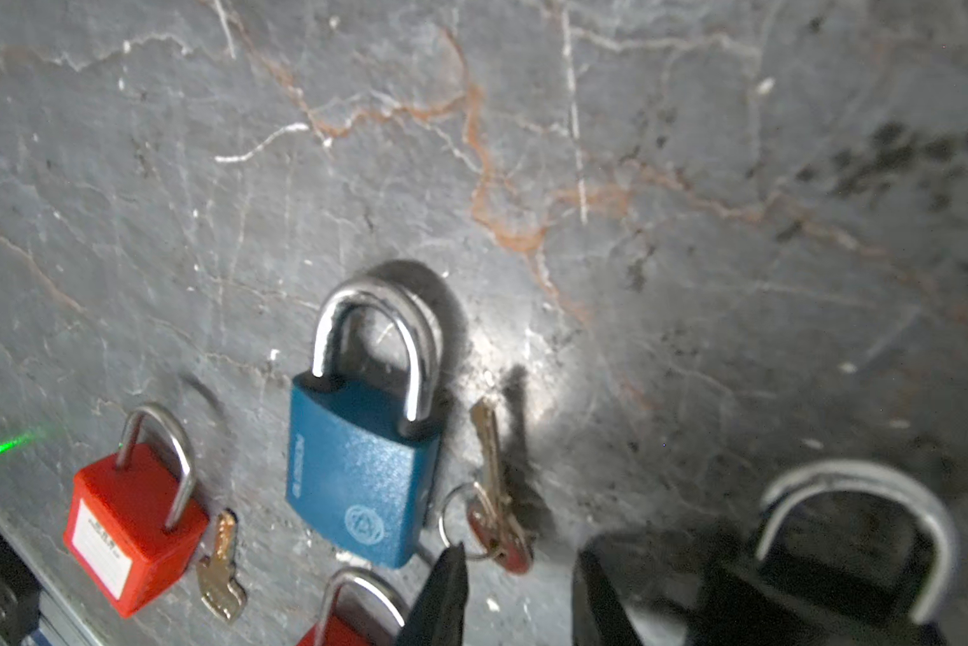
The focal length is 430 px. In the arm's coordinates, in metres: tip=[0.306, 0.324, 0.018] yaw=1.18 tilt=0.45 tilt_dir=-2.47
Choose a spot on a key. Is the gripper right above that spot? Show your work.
Key: at (492, 465)
Spot straight below the gripper: (518, 559)
Offset right in the picture ~ -0.006 m
Offset up in the picture ~ 0.021 m
Picture right, in the arm's axes = (cos(yaw), sin(yaw)) = (cos(1.18), sin(1.18)) = (0.381, 0.925)
Picture up, in the arm's axes = (-sin(yaw), cos(yaw)) = (-0.925, 0.381)
Move = offset right * picture right + offset up * picture up = -0.006 * (0.381, 0.925) + 0.021 * (-0.925, 0.381) = (-0.022, 0.002) m
Goal = tip + move = (0.306, 0.324) + (-0.022, 0.002) = (0.284, 0.326) m
Length of the move = sqrt((-0.022)**2 + 0.002**2) = 0.022 m
Lined up (within 0.02 m)? 0.022 >= 0.02, so no
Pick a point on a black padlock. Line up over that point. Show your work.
Black padlock: at (820, 618)
Spot straight below the gripper: (518, 559)
Offset right in the picture ~ 0.053 m
Offset up in the picture ~ 0.015 m (as if seen from straight overhead; perspective puts the point's pixel below the landing spot)
Picture right, in the arm's axes = (cos(yaw), sin(yaw)) = (cos(1.18), sin(1.18)) = (0.381, 0.925)
Picture up, in the arm's axes = (-sin(yaw), cos(yaw)) = (-0.925, 0.381)
Move = offset right * picture right + offset up * picture up = 0.053 * (0.381, 0.925) + 0.015 * (-0.925, 0.381) = (0.006, 0.055) m
Goal = tip + move = (0.306, 0.324) + (0.006, 0.055) = (0.312, 0.379) m
Length of the move = sqrt(0.006**2 + 0.055**2) = 0.055 m
Already lined up (within 0.02 m)? 0.055 >= 0.02, so no
